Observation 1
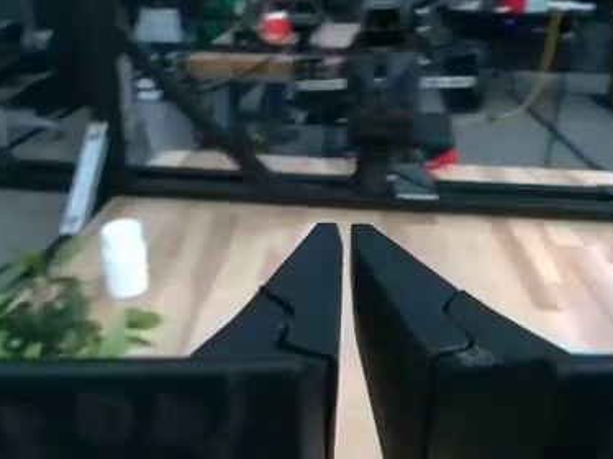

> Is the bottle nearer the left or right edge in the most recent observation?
left
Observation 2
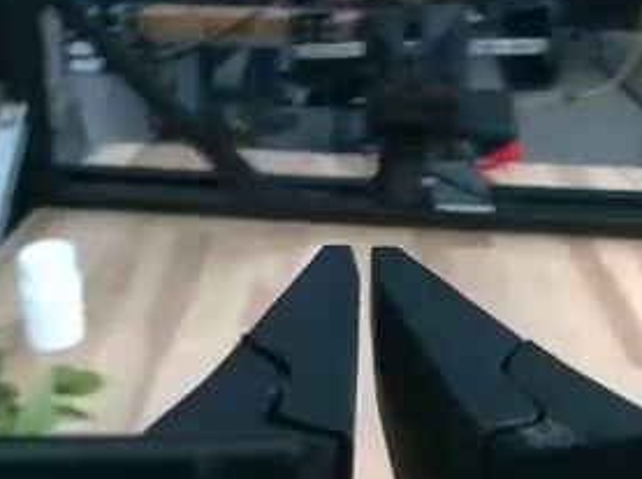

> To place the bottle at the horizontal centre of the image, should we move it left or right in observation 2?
right
